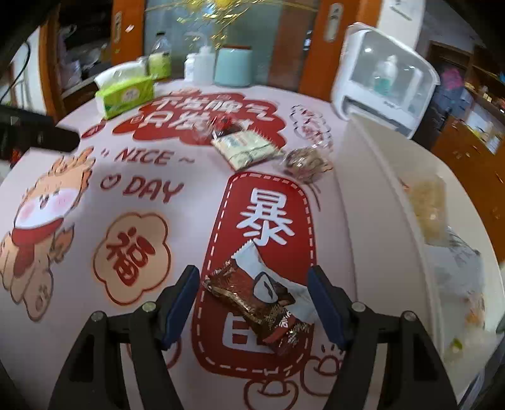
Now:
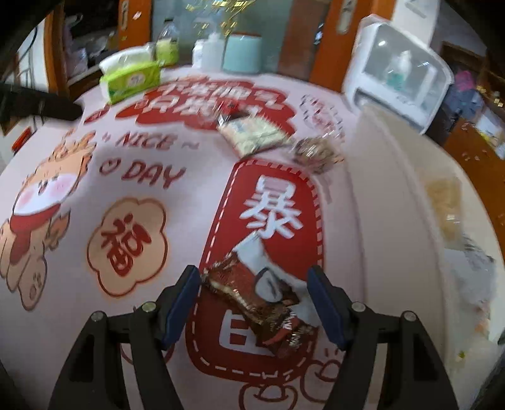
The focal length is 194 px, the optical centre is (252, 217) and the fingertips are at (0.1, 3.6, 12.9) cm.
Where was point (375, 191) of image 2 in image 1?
[361, 198]
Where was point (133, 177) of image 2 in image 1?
[133, 192]
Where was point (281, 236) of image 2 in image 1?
[275, 243]
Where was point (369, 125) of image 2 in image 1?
[355, 135]
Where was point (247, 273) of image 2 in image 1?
[246, 278]
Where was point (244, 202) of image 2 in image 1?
[240, 213]
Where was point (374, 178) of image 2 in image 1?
[360, 186]
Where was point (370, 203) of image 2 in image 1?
[357, 210]
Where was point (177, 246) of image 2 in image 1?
[179, 255]
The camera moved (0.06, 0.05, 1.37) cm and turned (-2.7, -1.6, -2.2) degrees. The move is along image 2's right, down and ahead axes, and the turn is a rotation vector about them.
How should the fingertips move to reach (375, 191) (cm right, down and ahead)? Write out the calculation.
Same point in image 1: (361, 198)
Lens distortion: too large to triangulate
Depth ≈ 15.2 cm
Right of the camera ≈ 11.3 cm
Down from the camera ≈ -2.4 cm
Offset = (right, down, depth) - fingertips = (11.3, -2.4, 15.2) - (0.1, 3.6, 12.9) = (11.2, -6.0, 2.3) cm
Between the fingers? no
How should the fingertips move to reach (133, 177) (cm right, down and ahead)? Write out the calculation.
Same point in image 1: (133, 192)
Lens distortion: too large to triangulate
Depth ≈ 17.4 cm
Right of the camera ≈ -12.8 cm
Down from the camera ≈ -4.2 cm
Offset = (right, down, depth) - fingertips = (-12.8, -4.2, 17.4) - (0.1, 3.6, 12.9) = (-12.9, -7.8, 4.5) cm
Between the fingers? no
